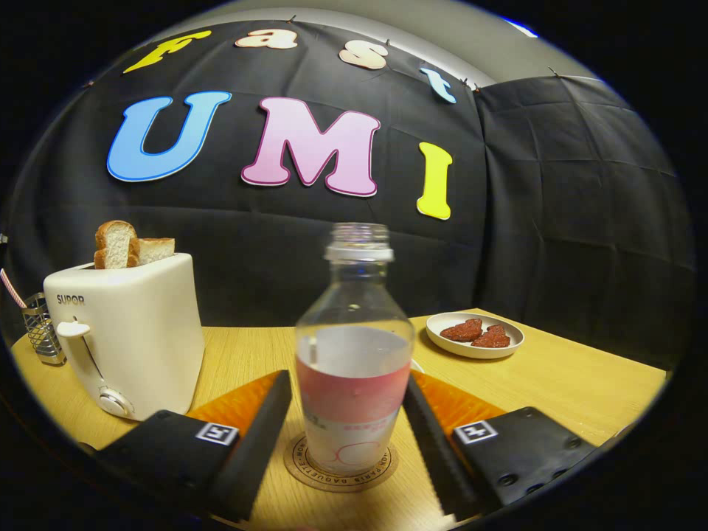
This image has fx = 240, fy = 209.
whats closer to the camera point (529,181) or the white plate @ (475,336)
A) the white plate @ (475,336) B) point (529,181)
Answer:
A
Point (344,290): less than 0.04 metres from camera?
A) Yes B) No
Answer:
B
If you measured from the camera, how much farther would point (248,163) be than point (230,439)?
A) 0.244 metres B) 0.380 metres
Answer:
B
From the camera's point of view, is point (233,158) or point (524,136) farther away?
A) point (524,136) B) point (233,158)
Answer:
A
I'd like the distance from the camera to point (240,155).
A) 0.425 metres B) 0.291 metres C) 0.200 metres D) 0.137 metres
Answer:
A
